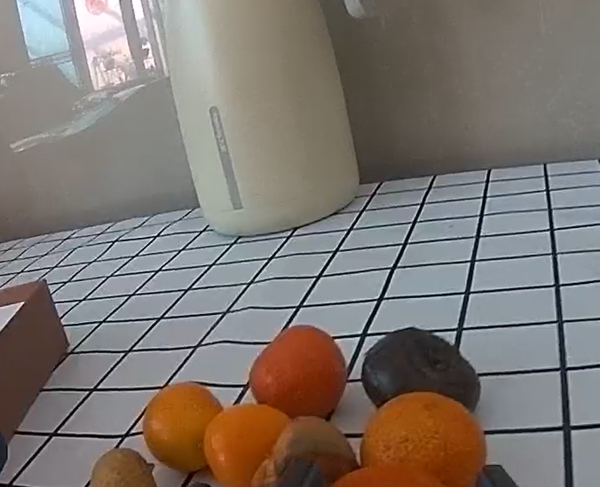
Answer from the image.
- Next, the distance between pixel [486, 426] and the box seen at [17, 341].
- approximately 24.9 cm
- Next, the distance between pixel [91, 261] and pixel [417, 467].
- approximately 44.4 cm
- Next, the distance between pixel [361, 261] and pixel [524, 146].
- approximately 23.1 cm
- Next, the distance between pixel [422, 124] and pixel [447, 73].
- approximately 5.2 cm
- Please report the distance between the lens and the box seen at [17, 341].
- approximately 33.7 cm
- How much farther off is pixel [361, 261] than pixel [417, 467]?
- approximately 23.3 cm
